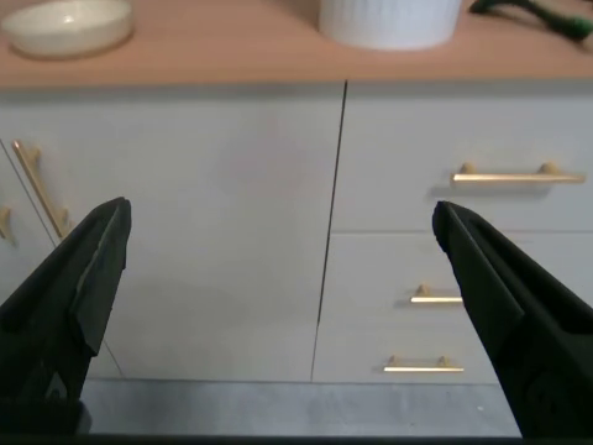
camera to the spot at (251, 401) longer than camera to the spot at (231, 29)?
yes
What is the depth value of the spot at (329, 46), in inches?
13.9 inches
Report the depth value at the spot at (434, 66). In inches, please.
13.3 inches
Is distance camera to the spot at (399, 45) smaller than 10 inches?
no
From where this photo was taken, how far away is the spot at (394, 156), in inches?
16.2 inches
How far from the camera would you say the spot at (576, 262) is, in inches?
21.4 inches
